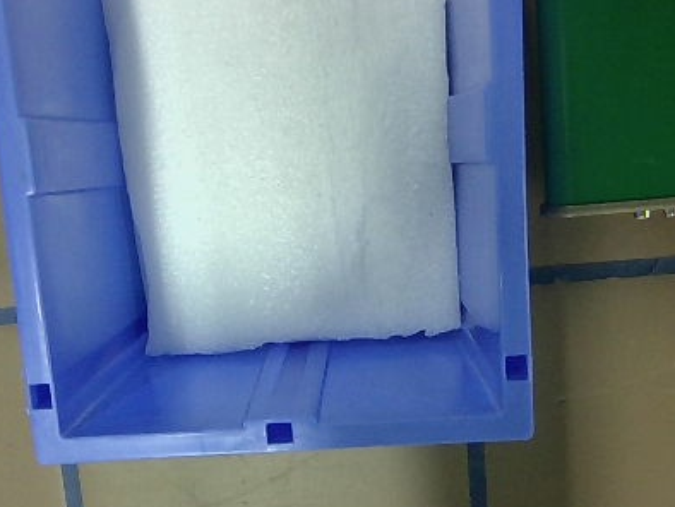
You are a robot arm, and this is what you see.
Compare the depth of the spot at (x=312, y=197) and the spot at (x=353, y=405); which is closer to the camera?
A. the spot at (x=353, y=405) B. the spot at (x=312, y=197)
Answer: A. the spot at (x=353, y=405)
Work out how far the spot at (x=465, y=401) is from the spot at (x=155, y=495).
A. 104 centimeters B. 224 centimeters C. 48 centimeters D. 22 centimeters
Answer: D. 22 centimeters
I'd like to know the distance between the spot at (x=471, y=420) and the spot at (x=218, y=103).
A. 40 centimeters B. 20 centimeters
Answer: B. 20 centimeters
